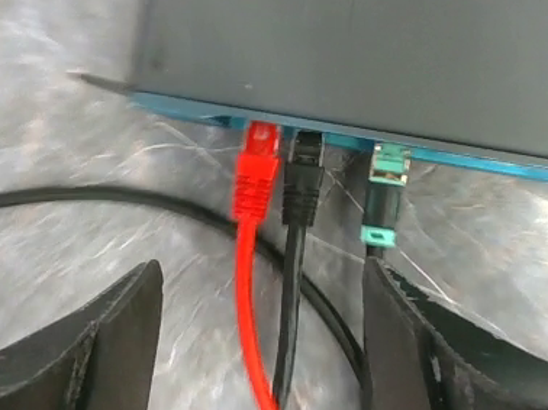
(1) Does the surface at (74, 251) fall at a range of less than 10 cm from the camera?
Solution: No
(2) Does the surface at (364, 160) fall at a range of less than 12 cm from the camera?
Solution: No
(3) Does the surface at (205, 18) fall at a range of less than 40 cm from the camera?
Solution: Yes
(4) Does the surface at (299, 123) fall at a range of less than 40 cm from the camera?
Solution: Yes
